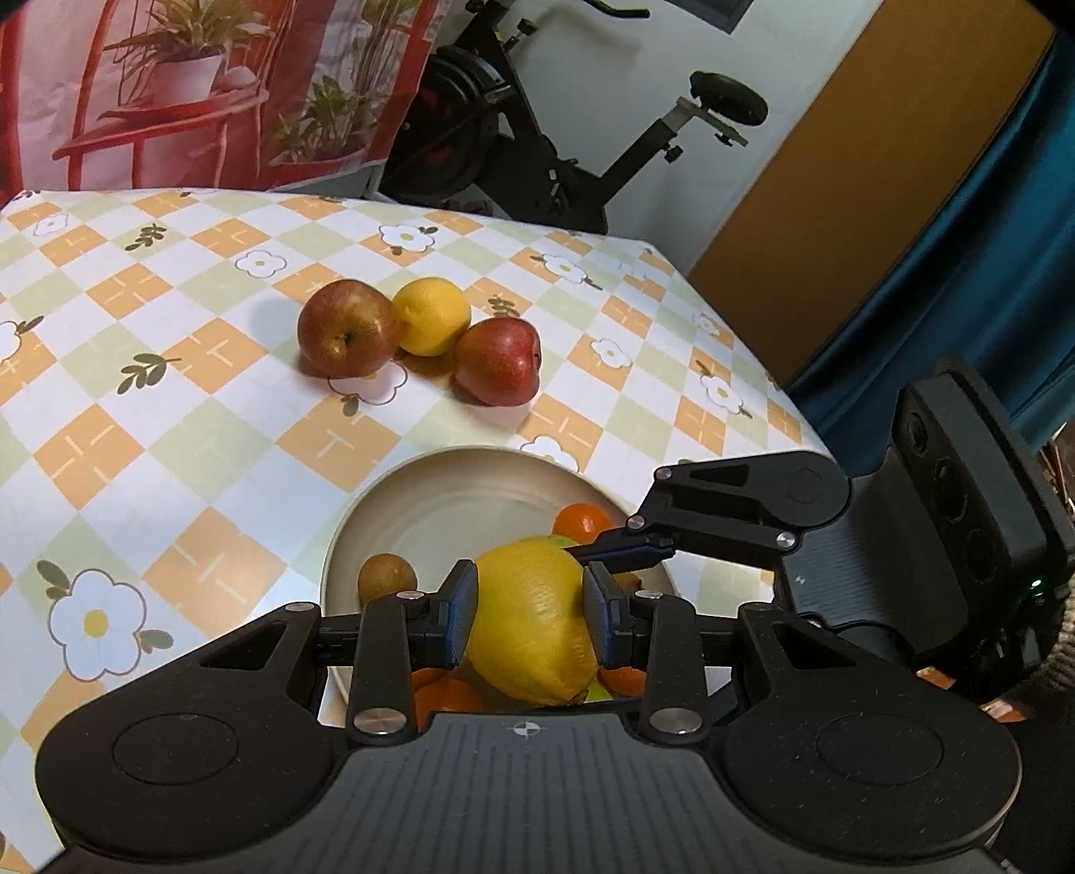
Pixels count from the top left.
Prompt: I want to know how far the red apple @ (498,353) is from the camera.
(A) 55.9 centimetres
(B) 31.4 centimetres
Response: (B) 31.4 centimetres

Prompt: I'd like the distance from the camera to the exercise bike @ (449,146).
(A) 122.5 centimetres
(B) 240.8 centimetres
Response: (A) 122.5 centimetres

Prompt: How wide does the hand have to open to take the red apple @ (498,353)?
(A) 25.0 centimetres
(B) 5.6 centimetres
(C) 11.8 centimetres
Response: (B) 5.6 centimetres

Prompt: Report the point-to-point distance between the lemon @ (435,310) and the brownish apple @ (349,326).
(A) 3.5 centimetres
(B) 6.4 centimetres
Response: (B) 6.4 centimetres

